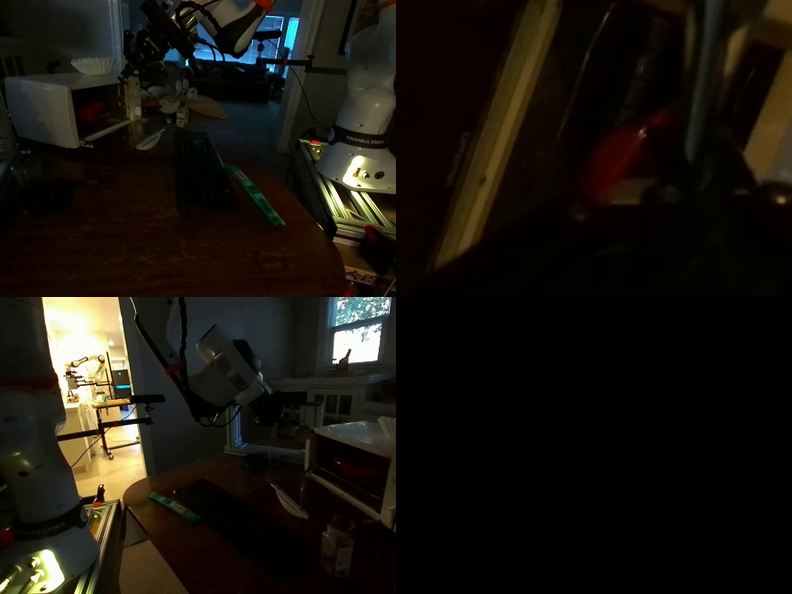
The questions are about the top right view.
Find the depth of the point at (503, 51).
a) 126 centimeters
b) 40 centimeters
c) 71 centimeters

b)

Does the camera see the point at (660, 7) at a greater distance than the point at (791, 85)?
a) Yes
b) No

a)

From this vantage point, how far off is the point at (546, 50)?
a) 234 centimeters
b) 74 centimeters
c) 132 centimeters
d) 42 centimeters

d)

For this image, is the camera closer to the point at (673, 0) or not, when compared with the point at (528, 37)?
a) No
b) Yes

b)

